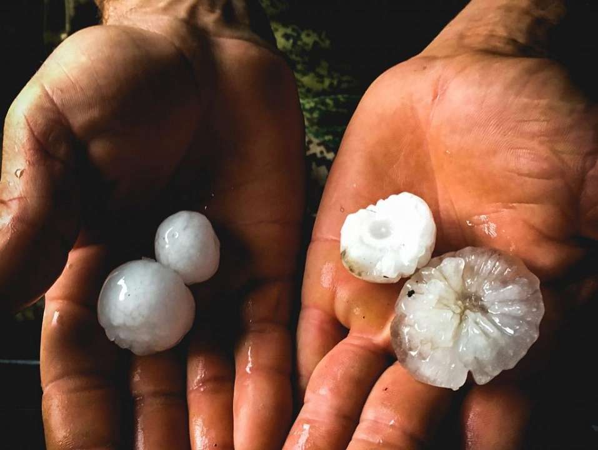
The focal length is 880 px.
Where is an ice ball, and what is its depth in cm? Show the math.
Location: (467, 317)
Edges: (398, 357), (535, 277)
Span in the image = √((535 - 398)² + (357 - 277)²) = 159 px
Actual span ≈ 4.6 cm
Depth = focal length · actual span / span in the image = 880 · 4.6 / 159 = 25.5 cm
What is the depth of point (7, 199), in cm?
24.8
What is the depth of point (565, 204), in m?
0.262
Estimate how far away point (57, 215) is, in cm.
25.5
